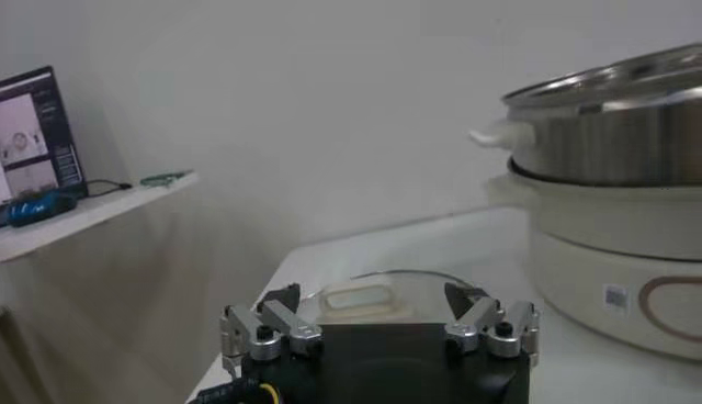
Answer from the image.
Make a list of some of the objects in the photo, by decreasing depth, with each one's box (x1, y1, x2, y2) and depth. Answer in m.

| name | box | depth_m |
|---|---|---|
| white shelf | [0, 173, 199, 262] | 0.368 |
| white electric cooker | [471, 45, 702, 360] | 0.262 |
| stainless steel steamer pot | [471, 44, 702, 187] | 0.238 |

